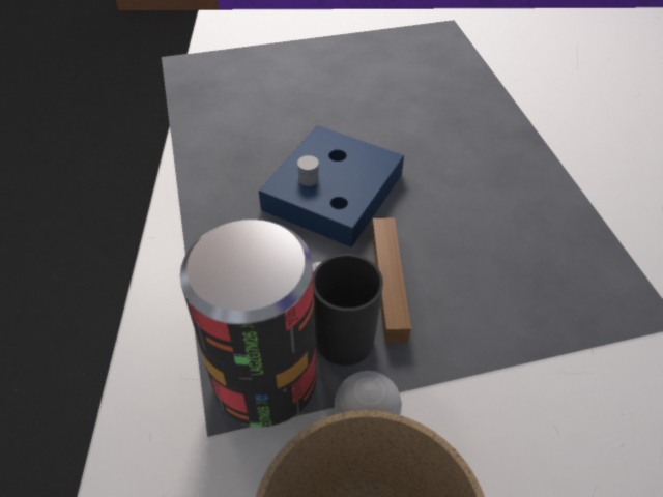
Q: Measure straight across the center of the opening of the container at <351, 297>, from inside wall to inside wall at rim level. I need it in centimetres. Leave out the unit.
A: 3.9
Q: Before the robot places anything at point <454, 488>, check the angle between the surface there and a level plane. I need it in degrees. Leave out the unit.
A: 86
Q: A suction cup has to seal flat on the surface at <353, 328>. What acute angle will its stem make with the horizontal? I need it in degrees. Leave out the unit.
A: 1
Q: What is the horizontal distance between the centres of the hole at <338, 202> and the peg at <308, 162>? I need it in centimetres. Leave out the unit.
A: 3.6
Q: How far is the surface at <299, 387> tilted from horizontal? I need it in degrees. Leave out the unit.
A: 90
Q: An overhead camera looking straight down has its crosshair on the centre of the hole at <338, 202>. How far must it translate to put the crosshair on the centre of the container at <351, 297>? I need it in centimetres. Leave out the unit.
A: 11.0
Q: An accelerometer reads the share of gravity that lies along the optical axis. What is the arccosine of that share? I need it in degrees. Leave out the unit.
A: 41
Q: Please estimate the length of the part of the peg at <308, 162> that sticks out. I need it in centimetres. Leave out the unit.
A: 1.7
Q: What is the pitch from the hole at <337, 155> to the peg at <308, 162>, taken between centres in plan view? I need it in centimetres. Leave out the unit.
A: 3.7
